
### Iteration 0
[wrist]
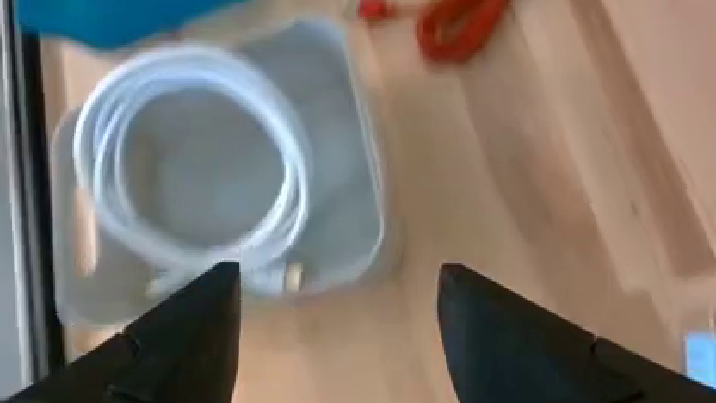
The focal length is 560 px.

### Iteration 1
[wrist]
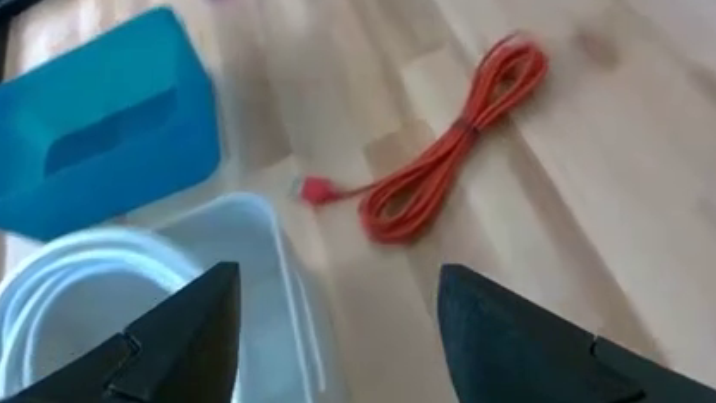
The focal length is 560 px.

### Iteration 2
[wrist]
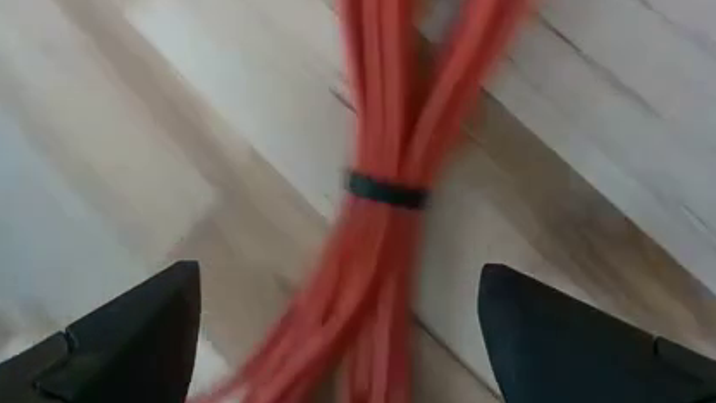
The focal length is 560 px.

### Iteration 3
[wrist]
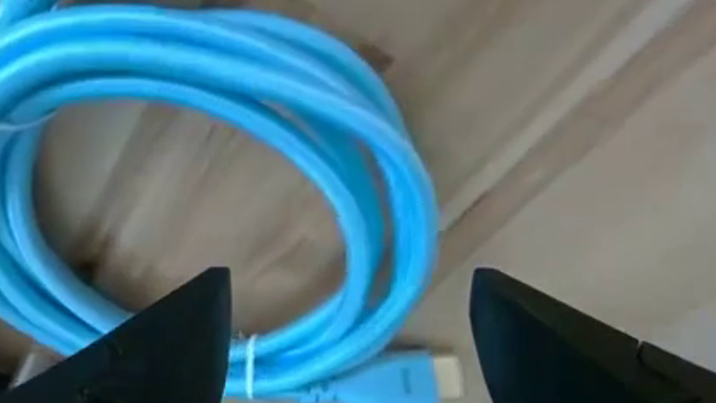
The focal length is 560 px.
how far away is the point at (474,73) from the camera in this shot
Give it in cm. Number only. 14.6
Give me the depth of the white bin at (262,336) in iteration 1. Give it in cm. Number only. 32.3
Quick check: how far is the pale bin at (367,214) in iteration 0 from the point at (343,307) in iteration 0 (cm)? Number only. 5.9
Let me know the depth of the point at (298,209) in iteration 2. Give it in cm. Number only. 13.3
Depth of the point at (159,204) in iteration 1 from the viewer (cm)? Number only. 40.0
